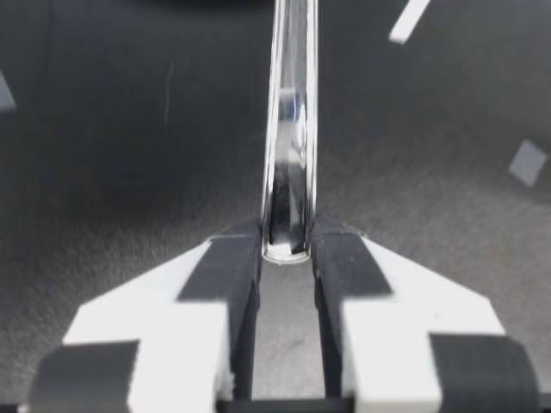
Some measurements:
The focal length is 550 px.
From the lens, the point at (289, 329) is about 0.273 m away.
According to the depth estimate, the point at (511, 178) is 0.313 m from the camera.
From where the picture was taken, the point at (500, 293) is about 0.312 m away.
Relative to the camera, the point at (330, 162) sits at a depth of 0.280 m.
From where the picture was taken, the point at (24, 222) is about 0.239 m away.
